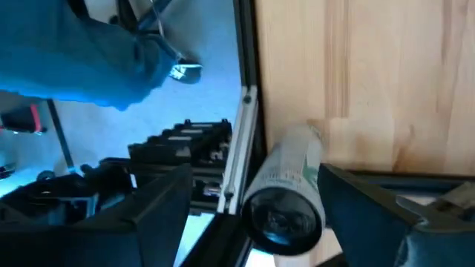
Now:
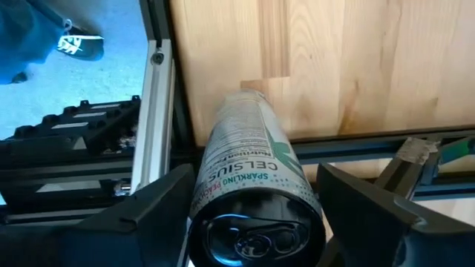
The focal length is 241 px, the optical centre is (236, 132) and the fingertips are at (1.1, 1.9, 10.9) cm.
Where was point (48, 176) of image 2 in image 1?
[167, 172]
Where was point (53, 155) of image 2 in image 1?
[169, 158]
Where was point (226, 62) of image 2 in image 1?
[296, 104]
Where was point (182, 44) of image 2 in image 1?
[265, 89]
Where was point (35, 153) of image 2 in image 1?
[160, 155]
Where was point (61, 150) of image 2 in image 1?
[175, 156]
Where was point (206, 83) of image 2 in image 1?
[280, 118]
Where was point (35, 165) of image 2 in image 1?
[160, 163]
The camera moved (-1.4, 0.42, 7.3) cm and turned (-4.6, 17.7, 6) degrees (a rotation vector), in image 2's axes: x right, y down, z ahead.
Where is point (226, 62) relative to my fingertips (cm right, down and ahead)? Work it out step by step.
Match in image 1: (296, 104)
Lens distortion: small
With the camera's turn undone = (296, 104) rotated by (4.6, -17.7, -6) degrees = (216, 83)
Parallax in y = 83 − 62 = 21 px
Pixels from centre = 83 − 132 = -49 px
Depth = (focal length × move down − pixels from centre × move ahead) / parallax = (241 × 0.42 − (-49) × 7.3) / 21 = (101.22 − (-357.7)) / 21 = 458.92 / 21 = 21.9 cm
Right of the camera = (x − centre x) × depth / focal length = (226 − 236) × 21.9 / 241 = -0.9 cm
Down from the camera = (y − centre y) × depth / focal length = (62 − 132) × 21.9 / 241 = -6.4 cm
Offset = (right, down, depth) − fingertips = (-0.9, -6.4, 21.9) − (1.1, 1.9, 10.9) = (-2.0, -8.3, 11.0) cm
Between the fingers? no
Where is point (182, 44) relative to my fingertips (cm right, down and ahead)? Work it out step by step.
Match in image 1: (265, 89)
Lens distortion: small
With the camera's turn undone = (265, 89) rotated by (4.6, -17.7, -6) degrees = (184, 69)
Parallax in y = 69 − 44 = 25 px
Pixels from centre = 69 − 132 = -63 px
Depth = (focal length × move down − pixels from centre × move ahead) / parallax = (241 × 0.42 − (-63) × 7.3) / 25 = (101.22 − (-459.9)) / 25 = 561.12 / 25 = 22.4 cm
Right of the camera = (x − centre x) × depth / focal length = (182 − 236) × 22.4 / 241 = -5.0 cm
Down from the camera = (y − centre y) × depth / focal length = (44 − 132) × 22.4 / 241 = -8.2 cm
Offset = (right, down, depth) − fingertips = (-5.0, -8.2, 22.4) − (1.1, 1.9, 10.9) = (-6.1, -10.1, 11.5) cm
Between the fingers? no
